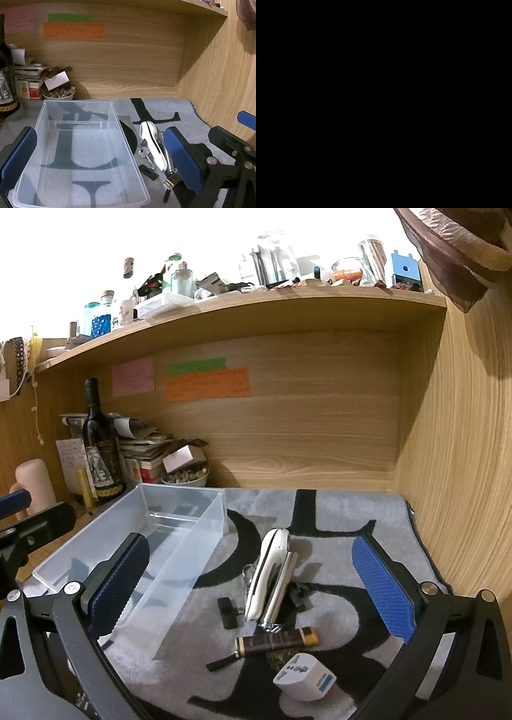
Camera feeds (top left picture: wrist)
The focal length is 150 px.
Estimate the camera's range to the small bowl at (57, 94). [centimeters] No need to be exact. 42 cm.
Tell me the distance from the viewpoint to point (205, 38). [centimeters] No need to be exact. 44 cm.
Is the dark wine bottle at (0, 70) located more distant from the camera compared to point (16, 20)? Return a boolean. False
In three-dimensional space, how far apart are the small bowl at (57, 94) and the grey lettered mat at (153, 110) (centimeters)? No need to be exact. 31 cm.
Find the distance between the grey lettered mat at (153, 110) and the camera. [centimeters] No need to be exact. 51 cm.
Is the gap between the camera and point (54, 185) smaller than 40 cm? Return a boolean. True
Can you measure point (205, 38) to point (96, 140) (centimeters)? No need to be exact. 46 cm.
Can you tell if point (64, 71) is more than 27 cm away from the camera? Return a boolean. True
